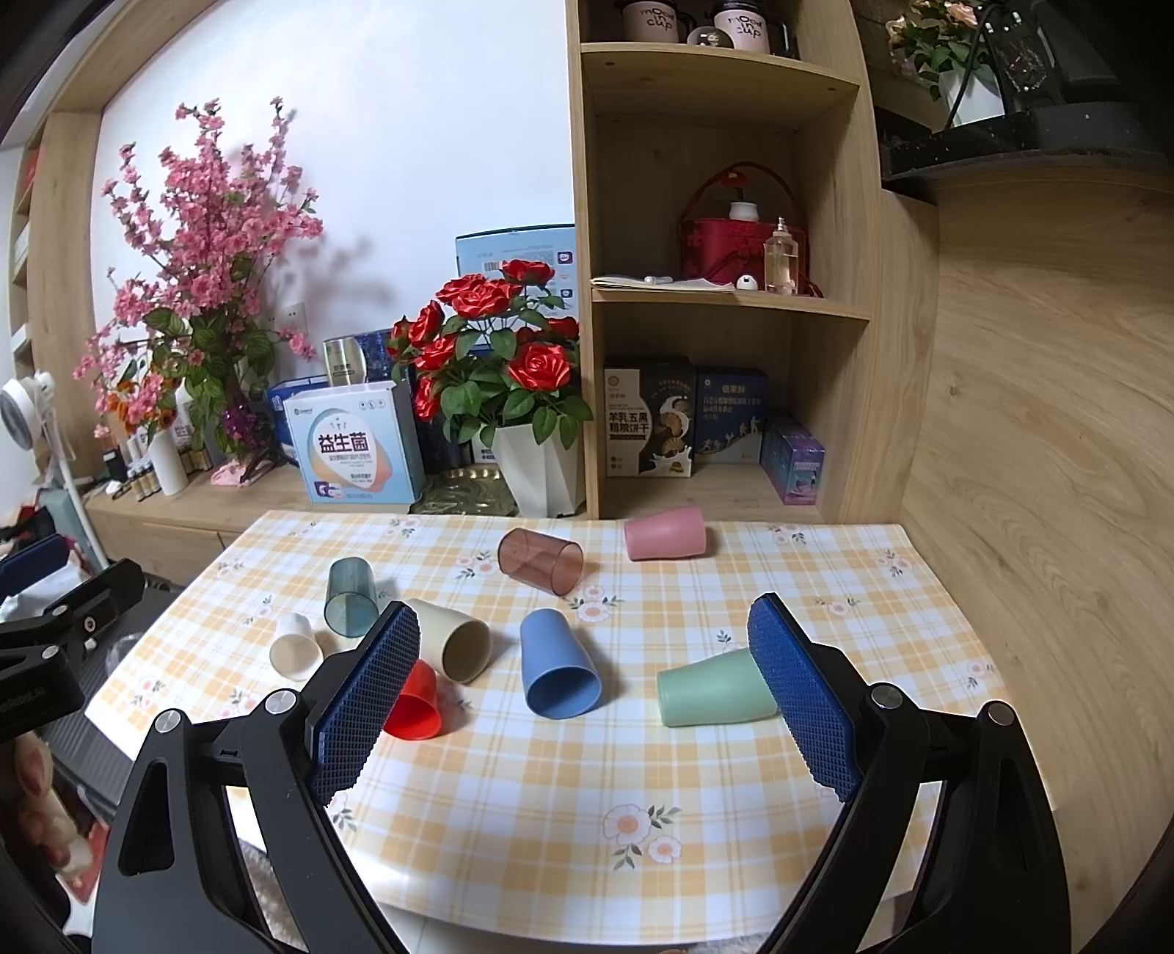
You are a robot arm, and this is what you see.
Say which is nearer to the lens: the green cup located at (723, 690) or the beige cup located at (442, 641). green cup
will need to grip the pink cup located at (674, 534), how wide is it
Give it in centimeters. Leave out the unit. 6.4
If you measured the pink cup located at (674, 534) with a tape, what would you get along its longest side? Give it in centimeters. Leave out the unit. 10.8
